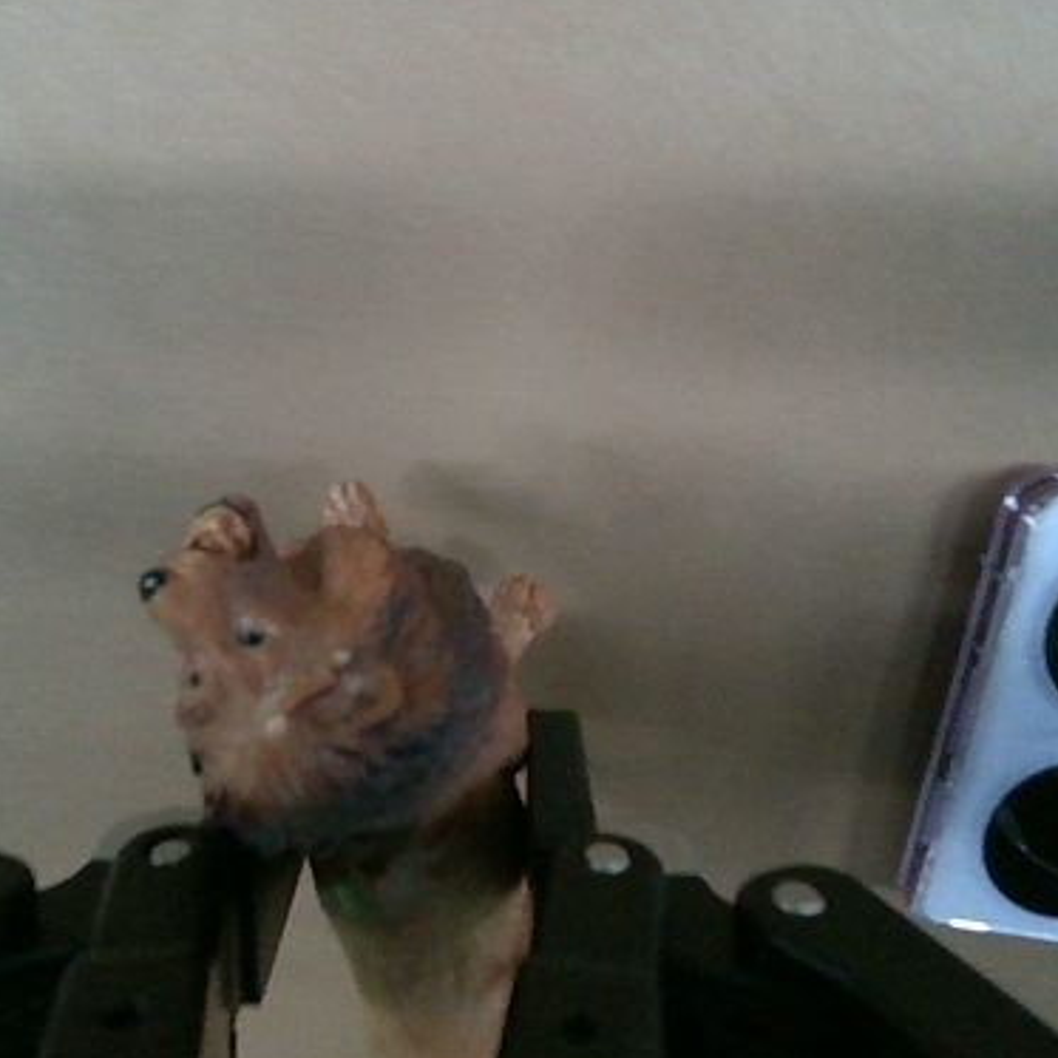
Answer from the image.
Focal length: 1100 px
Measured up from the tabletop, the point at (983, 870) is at 1.8 centimetres.
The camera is 18.8 centimetres above the tabletop.
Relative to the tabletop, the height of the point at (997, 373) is 0.0 centimetres.
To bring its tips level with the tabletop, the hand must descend 4.3 centimetres.
